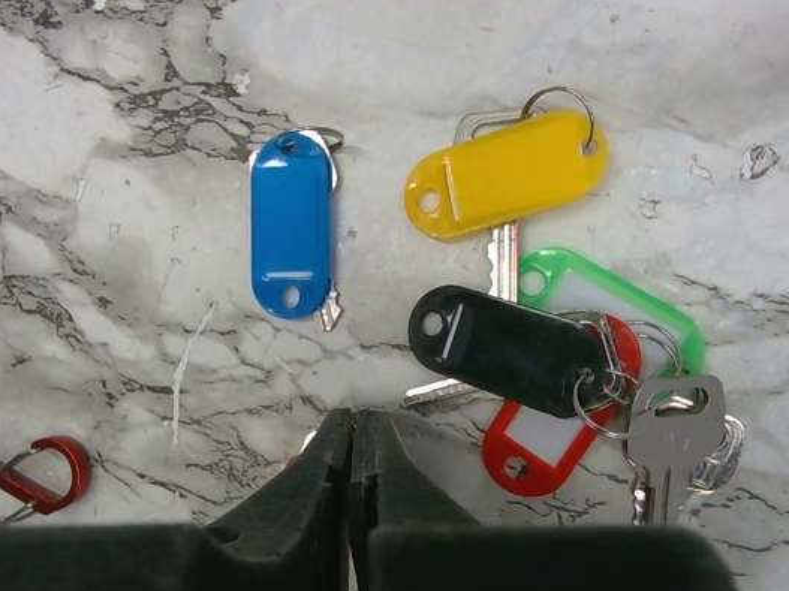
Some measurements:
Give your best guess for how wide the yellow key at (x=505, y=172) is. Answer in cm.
Best guess: 2.2 centimeters.
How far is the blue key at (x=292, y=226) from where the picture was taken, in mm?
I'd estimate 154 millimeters.
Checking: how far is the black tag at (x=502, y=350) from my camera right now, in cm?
13.8 centimeters or so.
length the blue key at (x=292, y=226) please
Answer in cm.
It measures roughly 4.9 centimeters.
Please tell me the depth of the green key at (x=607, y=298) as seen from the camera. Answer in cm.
The camera is 13.8 centimeters from the green key at (x=607, y=298).
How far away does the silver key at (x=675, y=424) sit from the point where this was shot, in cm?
It's 12.9 centimeters away.
